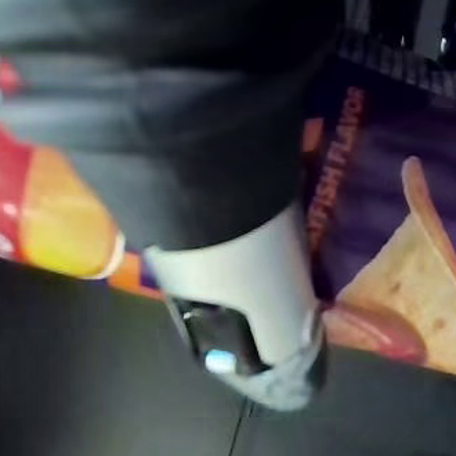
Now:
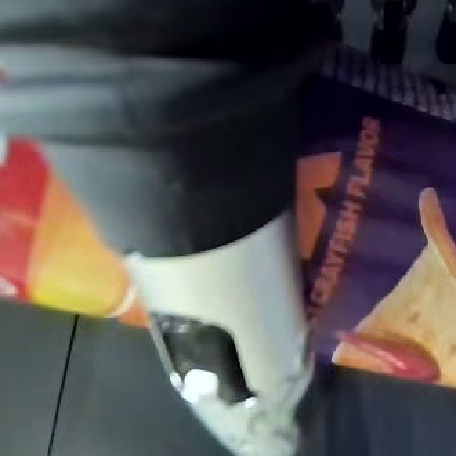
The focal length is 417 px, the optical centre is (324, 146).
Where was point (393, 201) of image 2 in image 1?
moved
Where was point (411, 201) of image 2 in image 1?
moved
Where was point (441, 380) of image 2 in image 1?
moved
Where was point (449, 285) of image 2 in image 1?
moved
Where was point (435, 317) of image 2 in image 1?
moved
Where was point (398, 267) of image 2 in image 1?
moved
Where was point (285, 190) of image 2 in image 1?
on the gripper
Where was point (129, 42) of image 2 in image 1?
on the gripper
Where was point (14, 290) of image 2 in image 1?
moved
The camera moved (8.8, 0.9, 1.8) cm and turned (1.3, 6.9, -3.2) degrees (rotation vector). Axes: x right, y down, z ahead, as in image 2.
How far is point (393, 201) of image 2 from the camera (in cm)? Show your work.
In image 1: it moved, so can't triangulate
Depth ≈ 8.0 cm
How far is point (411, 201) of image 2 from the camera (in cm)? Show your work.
In image 1: it moved, so can't triangulate
Depth ≈ 8.2 cm
